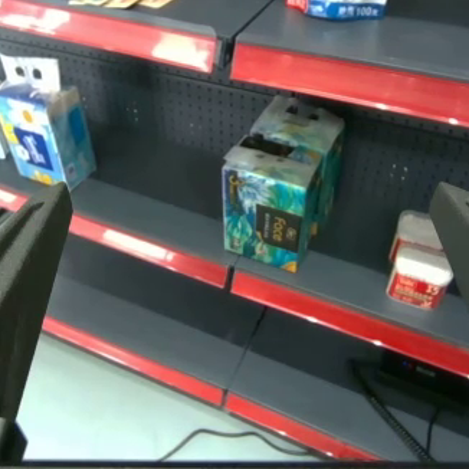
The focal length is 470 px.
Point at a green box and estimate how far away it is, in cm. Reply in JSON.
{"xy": [279, 189], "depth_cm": 67.6}
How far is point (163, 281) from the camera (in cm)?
123.5
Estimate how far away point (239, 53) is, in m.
0.522
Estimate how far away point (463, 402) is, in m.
0.990
